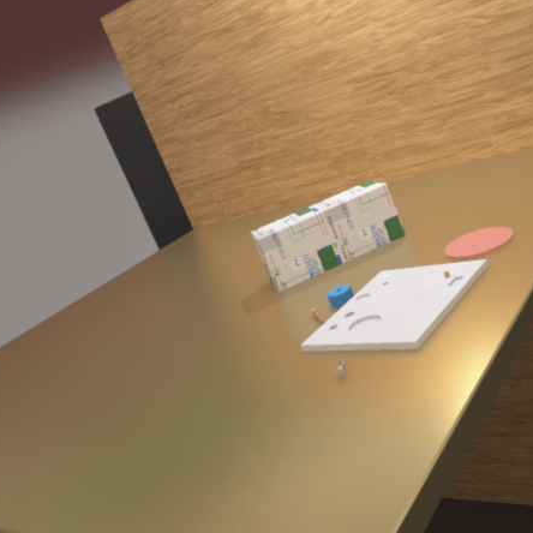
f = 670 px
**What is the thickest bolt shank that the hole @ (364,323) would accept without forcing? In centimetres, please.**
4.1 centimeters

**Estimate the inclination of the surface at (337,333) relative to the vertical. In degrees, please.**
88 deg

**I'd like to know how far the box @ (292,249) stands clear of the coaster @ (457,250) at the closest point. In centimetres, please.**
13.5 centimeters

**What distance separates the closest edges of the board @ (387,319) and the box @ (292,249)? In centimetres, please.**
13.5 centimeters

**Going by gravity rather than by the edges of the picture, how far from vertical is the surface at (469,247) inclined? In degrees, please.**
90 deg

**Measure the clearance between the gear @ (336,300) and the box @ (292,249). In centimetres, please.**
14.3 centimeters

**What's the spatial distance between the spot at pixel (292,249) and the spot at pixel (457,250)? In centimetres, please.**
26.4 centimeters

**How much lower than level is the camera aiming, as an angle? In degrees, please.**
14 deg

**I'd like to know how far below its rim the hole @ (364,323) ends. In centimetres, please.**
0.5 centimeters

